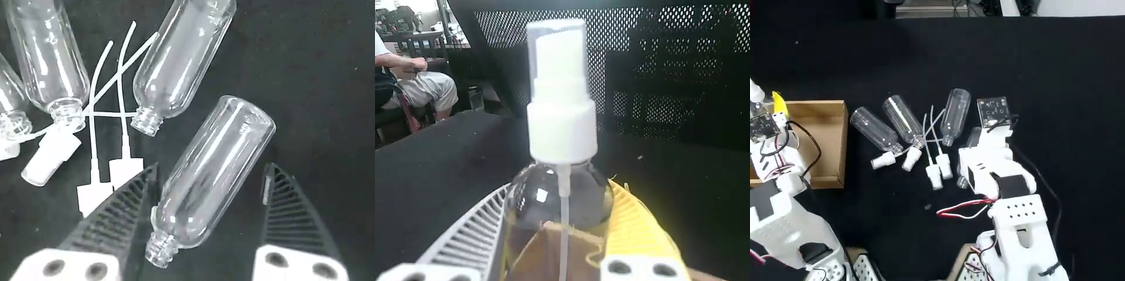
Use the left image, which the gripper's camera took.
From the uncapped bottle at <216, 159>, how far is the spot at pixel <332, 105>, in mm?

Roughly 100 mm in a straight line.

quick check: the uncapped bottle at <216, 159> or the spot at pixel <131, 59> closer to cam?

The uncapped bottle at <216, 159> is the nearer one.

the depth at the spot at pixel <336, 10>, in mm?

About 207 mm.

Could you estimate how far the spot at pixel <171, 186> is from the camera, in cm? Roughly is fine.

The camera is 16 cm from the spot at pixel <171, 186>.

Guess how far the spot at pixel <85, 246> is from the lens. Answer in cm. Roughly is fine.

8 cm or so.

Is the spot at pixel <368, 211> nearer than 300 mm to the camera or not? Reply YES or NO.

YES

